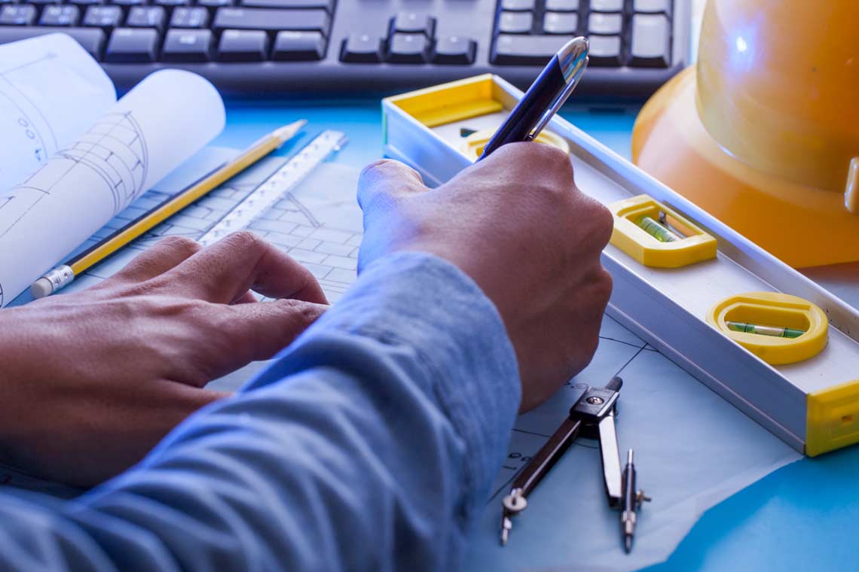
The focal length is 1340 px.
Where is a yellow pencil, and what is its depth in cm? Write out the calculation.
Position in the image: (161, 212)
Edges: (32, 294), (306, 122)
Apparent size = √((306 − 32)² + (294 − 122)²) = 324 px
Real size ≈ 16.6 cm
Depth = focal length × real size ÷ apparent size = 1340 × 16.6 ÷ 324 = 68.7 cm
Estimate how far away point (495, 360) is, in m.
0.458
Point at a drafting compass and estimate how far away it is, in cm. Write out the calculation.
Position in the image: (588, 427)
Edges: (504, 543), (623, 382)
Apparent size = √((623 − 504)² + (543 − 382)²) = 200 px
Real size ≈ 7.7 cm
Depth = focal length × real size ÷ apparent size = 1340 × 7.7 ÷ 200 = 51.6 cm
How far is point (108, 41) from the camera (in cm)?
82.3
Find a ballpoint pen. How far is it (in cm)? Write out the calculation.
Position in the image: (543, 96)
Edges: (478, 159), (587, 39)
Apparent size = √((587 − 478)² + (159 − 39)²) = 162 px
Real size ≈ 6.8 cm
Depth = focal length × real size ÷ apparent size = 1340 × 6.8 ÷ 162 = 56.2 cm
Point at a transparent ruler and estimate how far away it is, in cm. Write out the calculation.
Position in the image: (276, 186)
Edges: (203, 244), (342, 133)
Apparent size = √((342 − 203)² + (244 − 133)²) = 178 px
Real size ≈ 9.6 cm
Depth = focal length × real size ÷ apparent size = 1340 × 9.6 ÷ 178 = 72.3 cm
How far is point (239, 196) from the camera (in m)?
0.720
